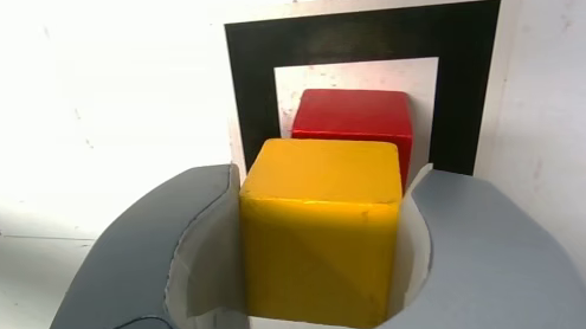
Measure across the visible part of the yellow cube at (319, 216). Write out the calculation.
Real size ≈ 5.0 cm
Edges: (316, 322), (322, 140)
Size in pixels = √((322 - 316)² + (322 - 140)²) = 182 px
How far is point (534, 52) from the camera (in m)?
0.16
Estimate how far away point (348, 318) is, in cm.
11.9
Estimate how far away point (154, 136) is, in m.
0.22
